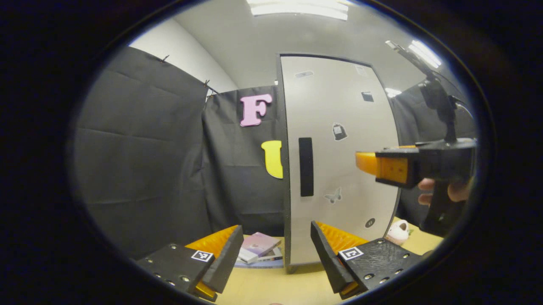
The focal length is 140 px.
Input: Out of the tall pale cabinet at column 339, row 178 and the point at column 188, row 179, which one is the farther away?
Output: The farther one is the point at column 188, row 179.
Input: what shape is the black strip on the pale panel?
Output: it's a tall, narrow rectangle.
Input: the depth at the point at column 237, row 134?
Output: Close to 42.2 inches.
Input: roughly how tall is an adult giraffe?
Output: about 4 to 6 metres
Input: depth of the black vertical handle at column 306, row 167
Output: Close to 12.4 inches.
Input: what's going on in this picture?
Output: a fisheye view shows gripper jaws in front of a tall pale panel with a black strip and stickers, with dark curtains behind it and another gripper held by a hand on the right.
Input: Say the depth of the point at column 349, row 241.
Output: 3.0 inches, roughly.
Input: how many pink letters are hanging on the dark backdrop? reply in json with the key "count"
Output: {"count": 1}
